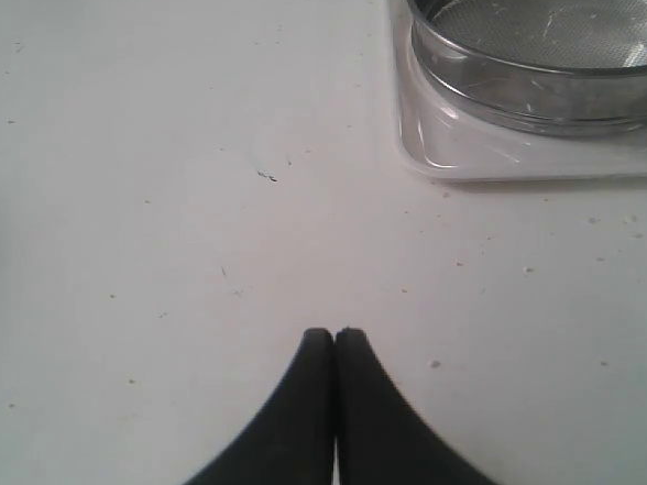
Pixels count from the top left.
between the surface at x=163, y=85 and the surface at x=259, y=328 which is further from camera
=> surface at x=163, y=85
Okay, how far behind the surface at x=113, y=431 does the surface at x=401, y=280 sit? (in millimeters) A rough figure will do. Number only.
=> 39
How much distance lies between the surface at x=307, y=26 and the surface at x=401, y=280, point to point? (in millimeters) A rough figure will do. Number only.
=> 250
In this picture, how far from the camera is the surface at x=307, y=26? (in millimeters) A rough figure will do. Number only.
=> 419
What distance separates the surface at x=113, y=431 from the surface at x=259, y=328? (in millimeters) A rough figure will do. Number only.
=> 71
